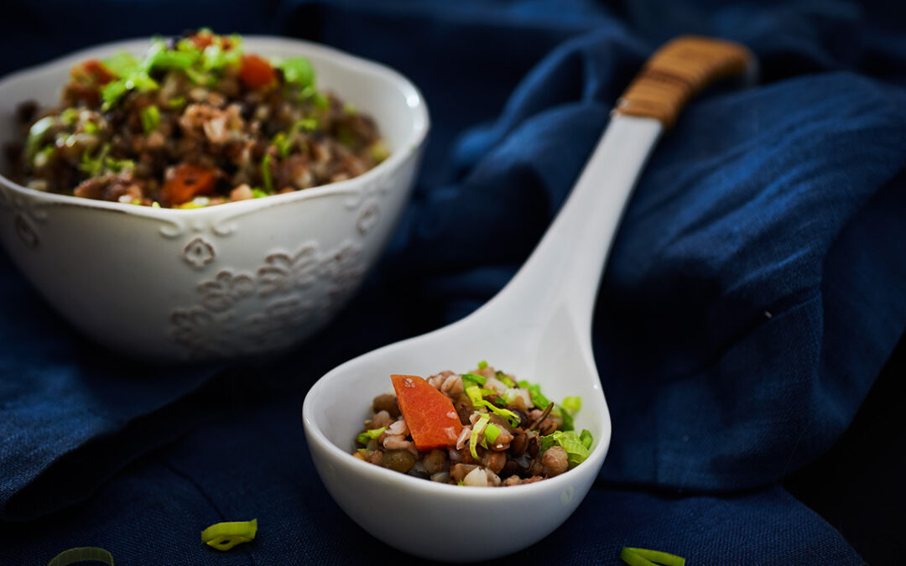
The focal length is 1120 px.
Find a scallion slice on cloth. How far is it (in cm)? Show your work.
Position in the image: (649, 557)
Edge pixels: (620, 554), (685, 562)
Apparent size = sqrt((685 - 620)^2 + (562 - 554)^2) = 65 px
Actual size: about 1.5 cm
Depth = focal length * actual size / apparent size = 1120 * 1.5 / 65 = 25.8 cm
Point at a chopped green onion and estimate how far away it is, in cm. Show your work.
Position in the image: (81, 556)
Edge pixels: (47, 563), (111, 554)
Apparent size = sqrt((111 - 47)^2 + (563 - 554)^2) = 65 px
Actual size: about 1.5 cm
Depth = focal length * actual size / apparent size = 1120 * 1.5 / 65 = 25.8 cm
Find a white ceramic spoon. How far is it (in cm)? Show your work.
Position in the image: (512, 345)
Edge pixels: (386, 541), (712, 41)
Apparent size = sqrt((712 - 386)^2 + (541 - 41)^2) = 597 px
Actual size: about 15.9 cm
Depth = focal length * actual size / apparent size = 1120 * 15.9 / 597 = 29.8 cm
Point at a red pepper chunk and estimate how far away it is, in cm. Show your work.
Position in the image: (427, 413)
Edge pixels: (399, 375), (450, 445)
Apparent size = sqrt((450 - 399)^2 + (445 - 375)^2) = 87 px
Actual size: about 2.0 cm
Depth = focal length * actual size / apparent size = 1120 * 2.0 / 87 = 25.7 cm
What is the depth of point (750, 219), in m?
0.305
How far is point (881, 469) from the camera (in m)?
0.279
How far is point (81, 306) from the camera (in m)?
0.297
